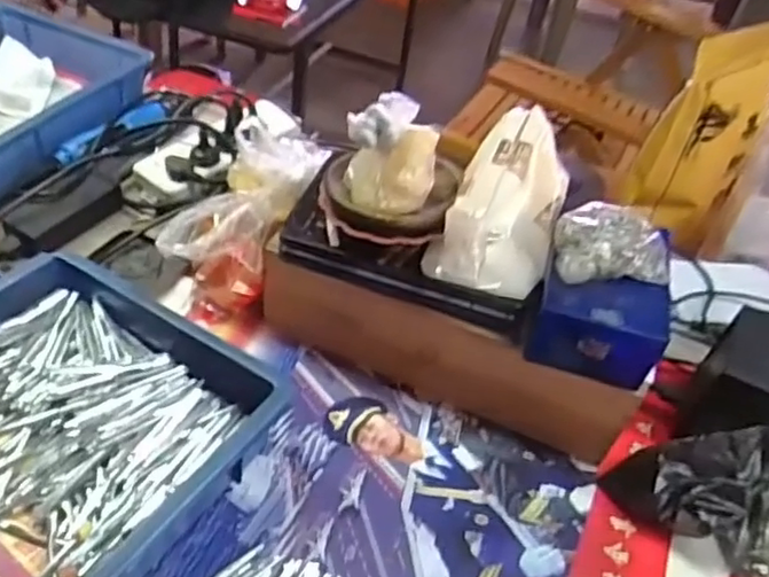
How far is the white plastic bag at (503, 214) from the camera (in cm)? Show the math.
Opposite edges: (541, 107), (458, 285)
Real size ~ 16.3 cm
Apparent size = sqrt((541 - 458)**2 + (285 - 107)**2) = 196 px
Focal length ~ 700 px
Distance = focal length * real size / apparent size = 700 * 16.3 / 196 = 58.2 cm
